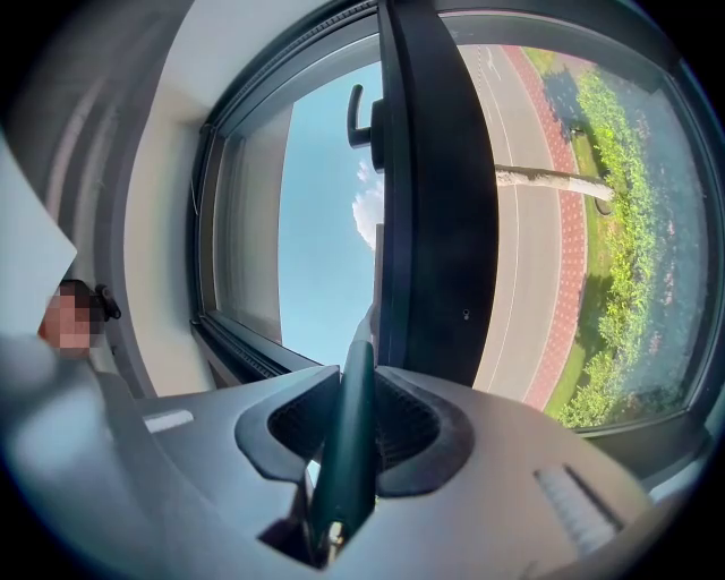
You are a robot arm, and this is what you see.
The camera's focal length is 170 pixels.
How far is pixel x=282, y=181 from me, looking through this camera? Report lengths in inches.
18.6
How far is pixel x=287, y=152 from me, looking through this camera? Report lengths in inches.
17.7
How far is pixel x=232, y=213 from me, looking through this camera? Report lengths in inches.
24.0
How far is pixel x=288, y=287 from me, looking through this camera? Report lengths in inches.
20.1
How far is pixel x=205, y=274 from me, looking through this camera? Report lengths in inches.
20.9
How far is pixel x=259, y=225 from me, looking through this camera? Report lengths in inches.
21.3
